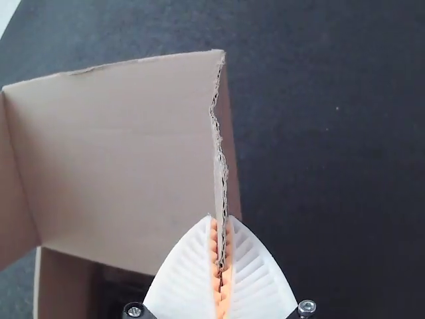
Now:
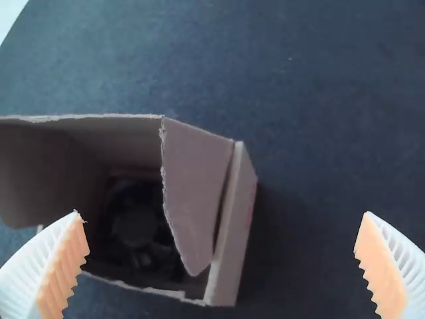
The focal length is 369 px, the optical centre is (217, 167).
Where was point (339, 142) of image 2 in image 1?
[393, 240]
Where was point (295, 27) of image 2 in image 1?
[346, 54]
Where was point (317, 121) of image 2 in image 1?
[368, 208]
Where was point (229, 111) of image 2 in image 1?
[254, 186]
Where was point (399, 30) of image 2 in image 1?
out of view
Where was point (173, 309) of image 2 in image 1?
out of view
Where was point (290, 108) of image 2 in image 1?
[335, 187]
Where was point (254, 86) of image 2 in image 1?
[288, 147]
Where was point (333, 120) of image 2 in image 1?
[389, 207]
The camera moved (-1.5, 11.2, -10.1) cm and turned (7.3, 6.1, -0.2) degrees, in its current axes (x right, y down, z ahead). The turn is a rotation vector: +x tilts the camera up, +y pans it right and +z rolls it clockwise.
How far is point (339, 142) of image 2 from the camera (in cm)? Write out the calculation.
Same point in image 1: (393, 240)
Lens distortion: too large to triangulate
Depth by eye ≈ 34.8 cm
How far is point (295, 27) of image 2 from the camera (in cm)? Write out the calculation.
Same point in image 1: (346, 54)
Lens distortion: too large to triangulate
Depth by eye ≈ 41.6 cm
